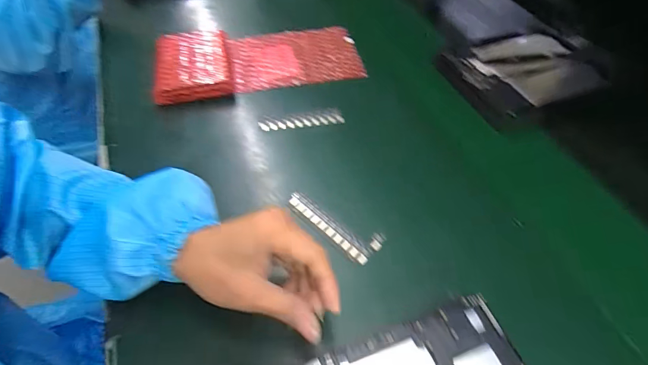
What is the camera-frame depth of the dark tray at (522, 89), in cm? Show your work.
Edges: (453, 87), (607, 57)
Real span across the view ≈ 21.0 cm
Span in pixels = √((607 − 453)² + (87 − 57)²) = 157 px
Focal length ≈ 370 px
Depth = focal length × real span / span in pixels = 370 × 21.0 / 157 = 49.5 cm
